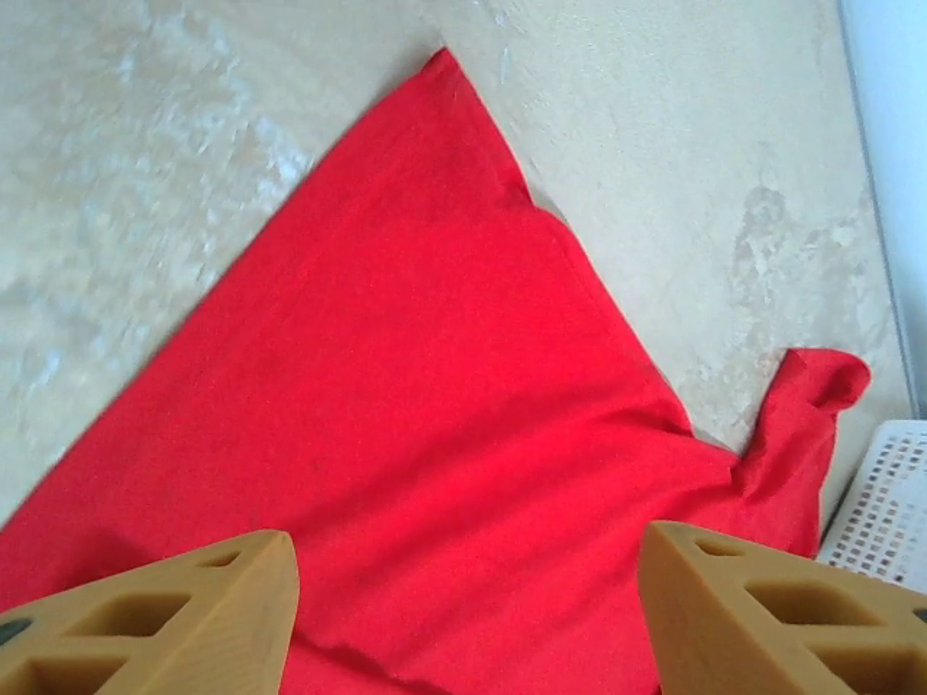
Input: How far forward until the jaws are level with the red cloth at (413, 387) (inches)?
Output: 5.0 in
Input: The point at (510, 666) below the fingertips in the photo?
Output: yes
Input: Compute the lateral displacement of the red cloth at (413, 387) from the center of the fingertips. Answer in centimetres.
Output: 2.0 cm left
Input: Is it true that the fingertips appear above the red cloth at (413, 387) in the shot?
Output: no
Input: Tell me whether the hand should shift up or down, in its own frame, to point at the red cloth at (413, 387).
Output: down
